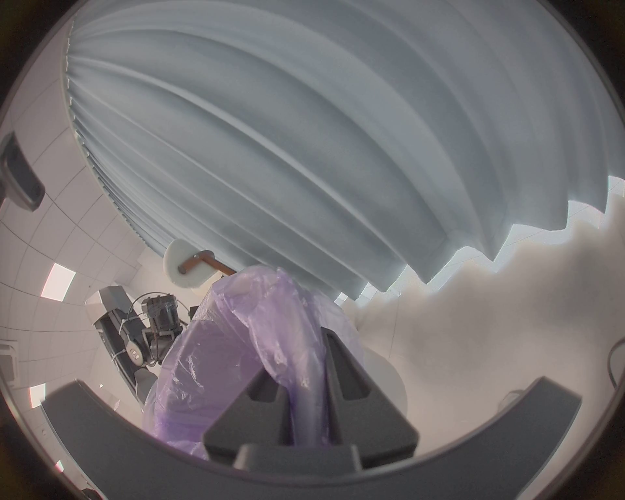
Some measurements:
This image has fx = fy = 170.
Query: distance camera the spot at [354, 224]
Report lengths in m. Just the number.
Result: 0.513
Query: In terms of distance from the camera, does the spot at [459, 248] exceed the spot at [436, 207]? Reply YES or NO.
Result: YES.
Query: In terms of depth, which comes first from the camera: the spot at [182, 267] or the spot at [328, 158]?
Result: spot at [328, 158]
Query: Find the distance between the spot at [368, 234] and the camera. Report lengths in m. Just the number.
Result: 0.531
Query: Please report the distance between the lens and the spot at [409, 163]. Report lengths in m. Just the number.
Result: 0.307
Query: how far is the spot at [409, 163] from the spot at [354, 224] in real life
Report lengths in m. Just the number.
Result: 0.243
